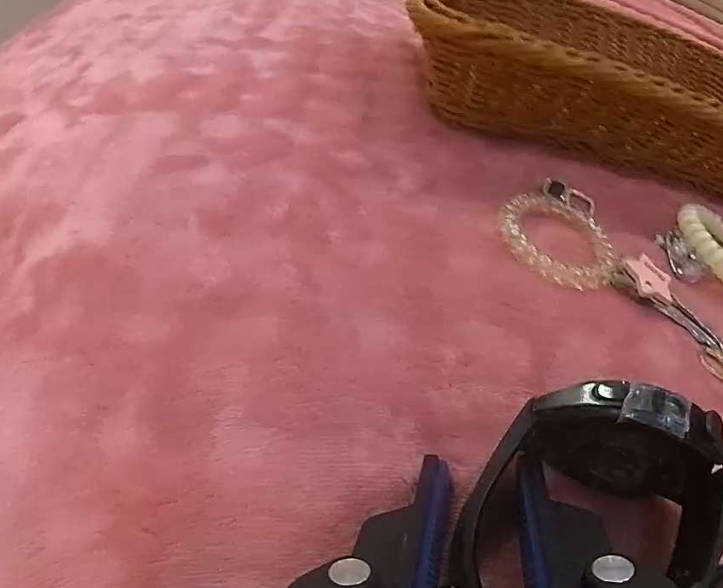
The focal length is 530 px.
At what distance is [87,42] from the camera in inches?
12.26

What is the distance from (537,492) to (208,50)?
31.1 cm

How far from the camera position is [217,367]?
13.6 centimetres

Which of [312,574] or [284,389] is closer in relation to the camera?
[312,574]

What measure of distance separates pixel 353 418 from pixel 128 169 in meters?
0.142

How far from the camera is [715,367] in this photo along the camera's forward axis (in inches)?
6.22

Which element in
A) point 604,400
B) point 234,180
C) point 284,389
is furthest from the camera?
point 234,180

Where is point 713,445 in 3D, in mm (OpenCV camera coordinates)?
(73, 32, 90)

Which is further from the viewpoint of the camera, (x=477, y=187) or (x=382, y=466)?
(x=477, y=187)

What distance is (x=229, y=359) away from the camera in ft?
0.453

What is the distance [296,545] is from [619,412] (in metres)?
0.075

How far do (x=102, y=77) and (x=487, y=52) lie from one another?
0.215 meters

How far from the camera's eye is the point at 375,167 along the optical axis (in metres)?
0.214

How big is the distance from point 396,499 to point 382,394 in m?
0.029

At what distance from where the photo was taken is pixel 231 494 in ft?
0.366

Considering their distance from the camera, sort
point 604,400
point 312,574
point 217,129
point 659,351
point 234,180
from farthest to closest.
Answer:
point 217,129 → point 234,180 → point 659,351 → point 604,400 → point 312,574

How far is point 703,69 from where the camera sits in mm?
335

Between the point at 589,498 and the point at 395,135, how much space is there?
7.05 inches

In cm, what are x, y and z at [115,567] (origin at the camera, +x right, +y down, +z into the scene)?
(-5.7, 5.6, 9.5)

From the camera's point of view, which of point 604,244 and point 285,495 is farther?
point 604,244

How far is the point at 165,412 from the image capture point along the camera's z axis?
0.124 m

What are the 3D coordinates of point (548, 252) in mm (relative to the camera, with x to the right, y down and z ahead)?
(69, -16, 188)

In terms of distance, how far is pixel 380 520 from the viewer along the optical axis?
0.093m
